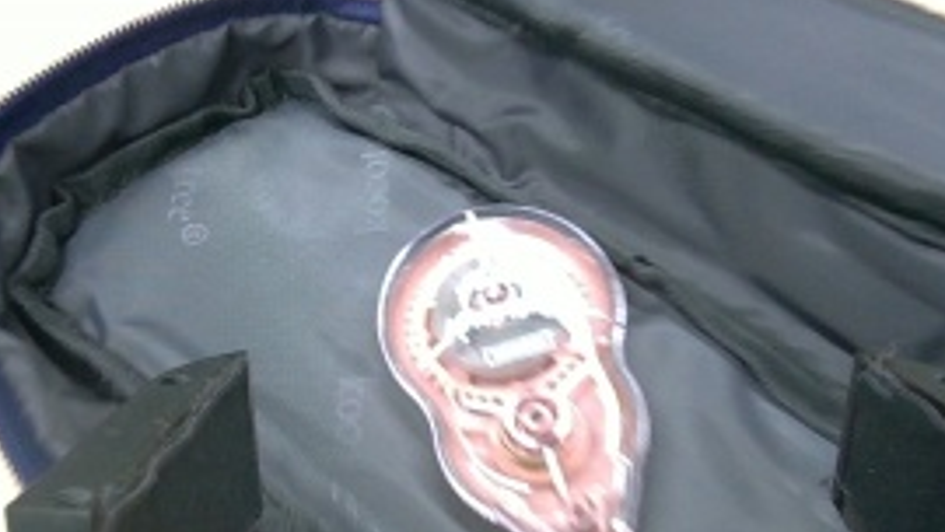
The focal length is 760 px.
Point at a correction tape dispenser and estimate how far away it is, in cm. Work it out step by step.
Position in the image: (523, 400)
Edges: (446, 471), (630, 377)
Apparent size = sqrt((630 - 446)^2 + (471 - 377)^2) = 207 px
Real size ≈ 4.5 cm
Distance from the camera = focal length * real size / apparent size = 760 * 4.5 / 207 = 16.5 cm
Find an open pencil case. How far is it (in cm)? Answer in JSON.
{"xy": [176, 253], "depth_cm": 18.3}
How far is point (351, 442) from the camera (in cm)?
16.0
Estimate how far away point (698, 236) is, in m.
0.171
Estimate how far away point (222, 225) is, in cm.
18.7
